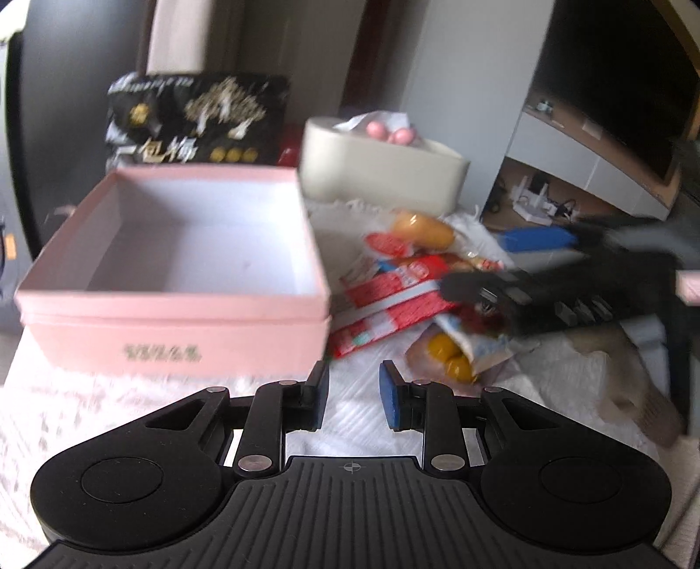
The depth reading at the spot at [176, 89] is 295 mm.
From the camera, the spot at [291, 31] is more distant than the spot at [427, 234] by 267 mm.
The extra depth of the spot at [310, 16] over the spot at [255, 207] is 262 mm.
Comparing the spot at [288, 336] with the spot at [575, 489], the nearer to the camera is the spot at [575, 489].
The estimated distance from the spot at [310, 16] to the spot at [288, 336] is 800 mm.
